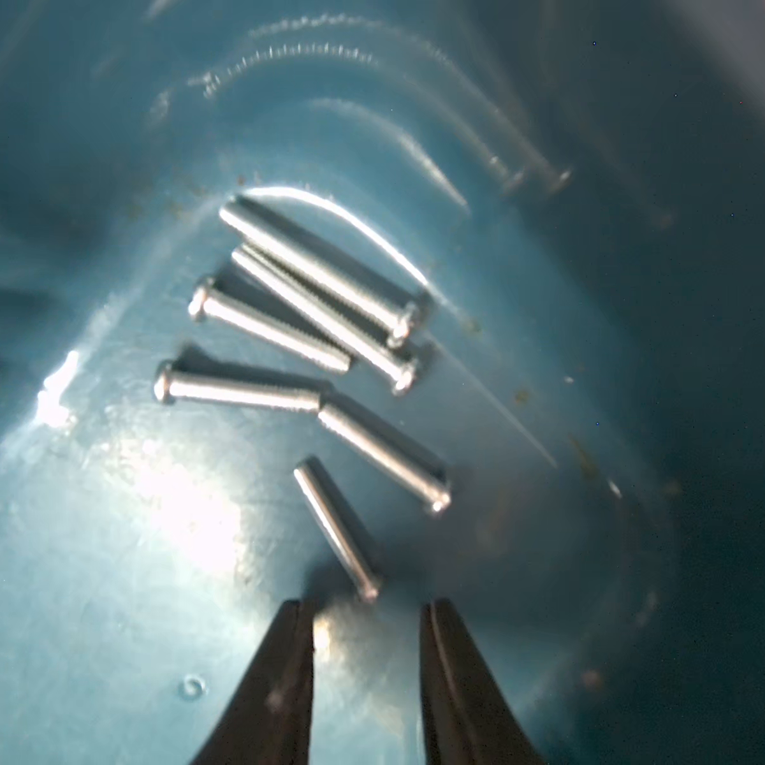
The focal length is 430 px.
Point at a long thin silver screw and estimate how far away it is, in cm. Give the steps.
Location: (398, 320)
Endpoints: (235, 200), (411, 332)
Apparent size = √((411 − 235)² + (332 − 200)²) = 220 px
Actual size ≈ 4.3 cm
Depth = focal length × actual size ÷ apparent size = 430 × 4.3 ÷ 220 = 8.4 cm
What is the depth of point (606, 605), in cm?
10.1
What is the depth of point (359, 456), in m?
0.096
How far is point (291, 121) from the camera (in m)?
0.083
